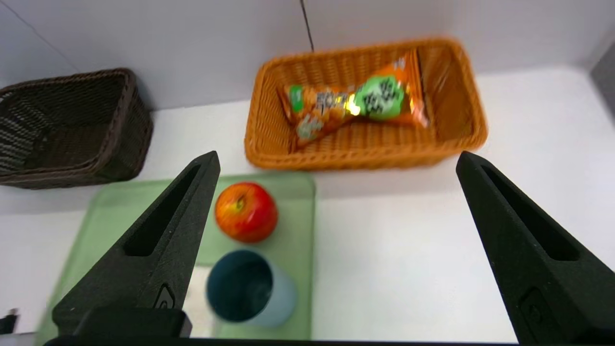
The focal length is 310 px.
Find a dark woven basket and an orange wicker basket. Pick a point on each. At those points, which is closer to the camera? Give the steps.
Dark woven basket: at (75, 120), depth ~ 60.2 cm
Orange wicker basket: at (321, 67), depth ~ 47.6 cm
Comparison: 47.6 < 60.2
Closer: orange wicker basket
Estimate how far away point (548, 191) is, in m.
0.39
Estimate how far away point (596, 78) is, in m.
0.48
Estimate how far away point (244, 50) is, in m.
0.48
